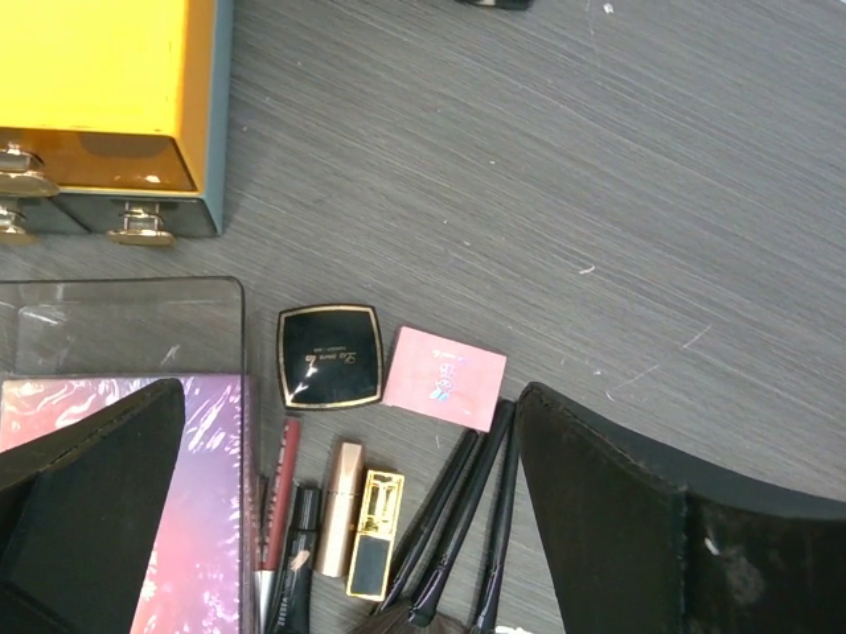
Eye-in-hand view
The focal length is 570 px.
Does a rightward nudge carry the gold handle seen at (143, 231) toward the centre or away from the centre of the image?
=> toward the centre
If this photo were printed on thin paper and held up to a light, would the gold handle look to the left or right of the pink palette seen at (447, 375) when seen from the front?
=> left
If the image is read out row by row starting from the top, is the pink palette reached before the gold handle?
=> no
